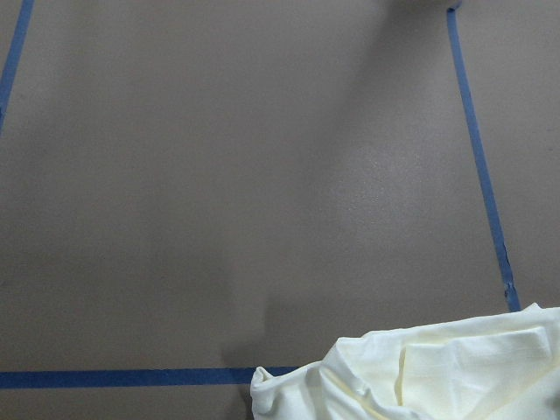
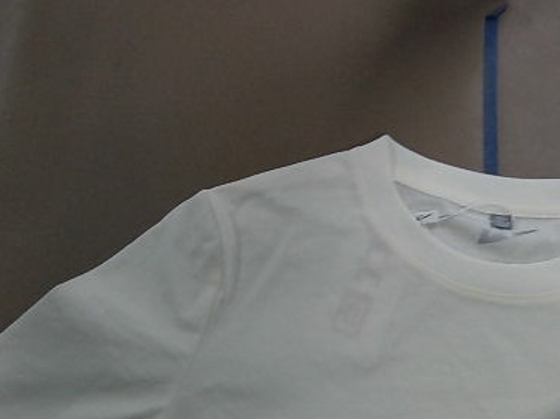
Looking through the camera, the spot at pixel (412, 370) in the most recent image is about 424 mm away.
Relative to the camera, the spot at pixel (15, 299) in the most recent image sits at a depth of 477 mm.
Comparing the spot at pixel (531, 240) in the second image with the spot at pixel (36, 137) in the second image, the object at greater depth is the spot at pixel (36, 137) in the second image.
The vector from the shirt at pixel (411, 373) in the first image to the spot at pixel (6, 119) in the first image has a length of 355 mm.
